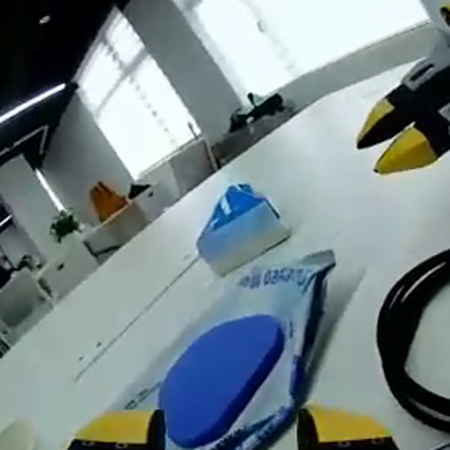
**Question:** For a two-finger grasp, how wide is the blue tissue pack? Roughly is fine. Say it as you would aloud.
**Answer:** four inches

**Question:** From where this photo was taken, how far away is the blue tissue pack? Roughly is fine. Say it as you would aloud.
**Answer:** sixteen inches

